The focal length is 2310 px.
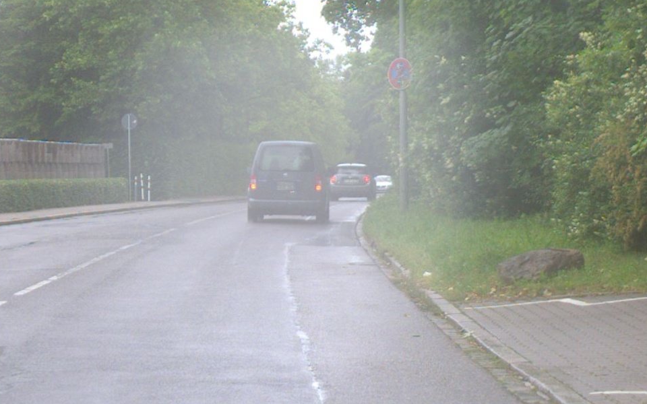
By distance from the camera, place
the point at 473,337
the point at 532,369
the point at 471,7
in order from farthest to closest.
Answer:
1. the point at 471,7
2. the point at 473,337
3. the point at 532,369

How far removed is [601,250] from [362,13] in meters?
42.7

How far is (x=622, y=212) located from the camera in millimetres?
26038

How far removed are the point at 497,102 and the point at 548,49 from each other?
4602mm

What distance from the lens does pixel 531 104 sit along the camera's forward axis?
3648 cm

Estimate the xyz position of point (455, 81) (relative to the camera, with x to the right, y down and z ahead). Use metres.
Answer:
(2.16, -1.96, 37.94)

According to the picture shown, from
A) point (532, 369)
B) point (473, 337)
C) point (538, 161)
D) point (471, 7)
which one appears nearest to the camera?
point (532, 369)

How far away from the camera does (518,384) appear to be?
51.3 feet

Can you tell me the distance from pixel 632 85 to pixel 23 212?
38.2m

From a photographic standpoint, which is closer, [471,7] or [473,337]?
[473,337]

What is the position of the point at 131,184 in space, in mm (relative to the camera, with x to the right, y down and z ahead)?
(-6622, -589, 79654)

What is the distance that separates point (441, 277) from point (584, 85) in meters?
4.53

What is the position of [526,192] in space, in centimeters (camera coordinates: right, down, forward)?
(320, -16, 3651)

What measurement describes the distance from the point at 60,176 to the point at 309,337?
179 feet

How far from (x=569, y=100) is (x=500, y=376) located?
1597 cm

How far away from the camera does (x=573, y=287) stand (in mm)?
22588

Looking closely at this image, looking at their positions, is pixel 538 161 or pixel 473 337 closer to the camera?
pixel 473 337

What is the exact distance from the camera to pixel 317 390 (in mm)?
14899

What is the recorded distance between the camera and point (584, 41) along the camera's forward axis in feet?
104

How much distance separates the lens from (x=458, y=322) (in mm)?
20906

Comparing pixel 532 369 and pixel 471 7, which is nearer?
pixel 532 369

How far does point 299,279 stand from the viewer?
91.4ft

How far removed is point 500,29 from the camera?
3726cm
